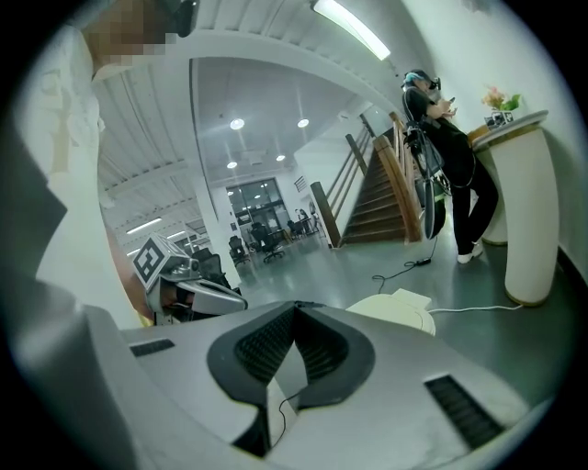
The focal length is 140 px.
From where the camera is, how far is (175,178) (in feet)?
7.757

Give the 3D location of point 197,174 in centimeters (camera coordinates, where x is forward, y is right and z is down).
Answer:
(236.1, -195.7, -117.9)

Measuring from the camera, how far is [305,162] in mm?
2658

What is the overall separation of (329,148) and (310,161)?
2.622 feet

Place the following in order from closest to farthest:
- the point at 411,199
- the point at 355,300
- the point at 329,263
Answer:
the point at 355,300, the point at 411,199, the point at 329,263

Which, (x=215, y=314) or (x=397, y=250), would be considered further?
(x=397, y=250)

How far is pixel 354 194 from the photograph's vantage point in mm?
3013

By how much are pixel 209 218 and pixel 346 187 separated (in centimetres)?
298.4

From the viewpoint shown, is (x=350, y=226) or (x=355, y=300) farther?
(x=350, y=226)

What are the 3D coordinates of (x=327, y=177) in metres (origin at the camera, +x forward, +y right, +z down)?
(2.803, 0.731, -1.184)

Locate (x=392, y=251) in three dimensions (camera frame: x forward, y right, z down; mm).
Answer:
(1428, 1177, 218)

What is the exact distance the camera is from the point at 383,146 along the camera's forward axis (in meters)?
1.268

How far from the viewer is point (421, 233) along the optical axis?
129.2 cm

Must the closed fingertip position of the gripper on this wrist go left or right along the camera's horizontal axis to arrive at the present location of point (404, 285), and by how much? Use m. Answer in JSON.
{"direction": "right", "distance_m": 0.827}

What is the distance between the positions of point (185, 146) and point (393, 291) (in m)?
3.226

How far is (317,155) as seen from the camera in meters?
2.816

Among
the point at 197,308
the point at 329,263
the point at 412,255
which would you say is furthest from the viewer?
the point at 329,263

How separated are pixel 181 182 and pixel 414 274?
424.3cm

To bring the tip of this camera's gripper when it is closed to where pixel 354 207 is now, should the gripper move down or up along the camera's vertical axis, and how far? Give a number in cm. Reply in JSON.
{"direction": "up", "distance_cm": 60.3}

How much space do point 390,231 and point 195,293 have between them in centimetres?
217.1

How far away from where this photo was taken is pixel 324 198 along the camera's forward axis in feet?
8.247

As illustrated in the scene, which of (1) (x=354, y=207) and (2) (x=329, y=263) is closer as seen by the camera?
(2) (x=329, y=263)

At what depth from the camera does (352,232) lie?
2.529 m

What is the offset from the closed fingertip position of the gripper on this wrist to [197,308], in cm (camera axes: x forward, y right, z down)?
(4.9, -12.6, 5.3)

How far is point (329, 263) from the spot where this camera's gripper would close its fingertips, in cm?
199.2

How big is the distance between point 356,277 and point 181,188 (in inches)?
158.73

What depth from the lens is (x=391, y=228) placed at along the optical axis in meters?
1.779
